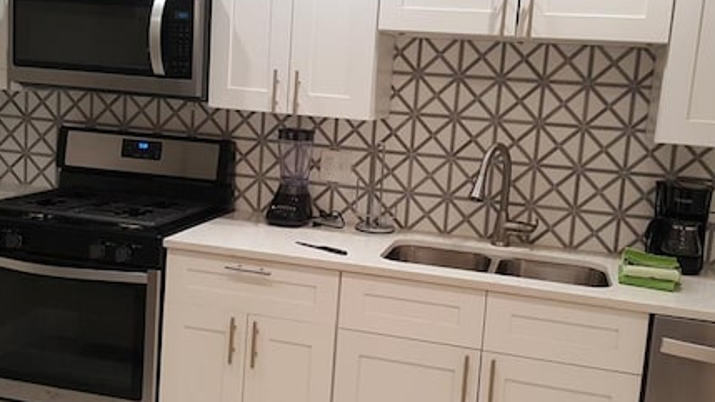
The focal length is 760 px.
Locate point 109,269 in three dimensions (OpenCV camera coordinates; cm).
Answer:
(-85, 23, 259)

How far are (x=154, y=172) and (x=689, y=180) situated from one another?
6.67 feet

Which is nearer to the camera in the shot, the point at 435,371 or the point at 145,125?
the point at 435,371

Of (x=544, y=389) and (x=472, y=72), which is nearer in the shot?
(x=544, y=389)

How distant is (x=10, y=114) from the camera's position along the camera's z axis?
332 centimetres

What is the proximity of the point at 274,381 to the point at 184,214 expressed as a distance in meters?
0.70

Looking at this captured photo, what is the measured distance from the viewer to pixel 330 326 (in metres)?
2.50

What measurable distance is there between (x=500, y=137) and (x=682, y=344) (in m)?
1.00

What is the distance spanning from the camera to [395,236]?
2.91 meters

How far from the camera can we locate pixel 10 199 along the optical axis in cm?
287

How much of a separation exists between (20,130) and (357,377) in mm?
1923

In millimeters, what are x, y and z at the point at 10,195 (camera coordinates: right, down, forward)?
(-1441, -21, 3122)

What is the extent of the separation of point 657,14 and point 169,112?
1.91m

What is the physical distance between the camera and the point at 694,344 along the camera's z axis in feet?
7.31

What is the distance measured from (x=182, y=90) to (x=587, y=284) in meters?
1.59

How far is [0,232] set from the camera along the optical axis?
8.73 feet

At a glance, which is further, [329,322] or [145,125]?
[145,125]

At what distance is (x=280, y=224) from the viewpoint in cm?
290

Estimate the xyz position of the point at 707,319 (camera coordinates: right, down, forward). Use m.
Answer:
(1.00, 0.34, 2.22)

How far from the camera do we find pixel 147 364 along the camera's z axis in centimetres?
263

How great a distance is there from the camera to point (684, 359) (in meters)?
2.24
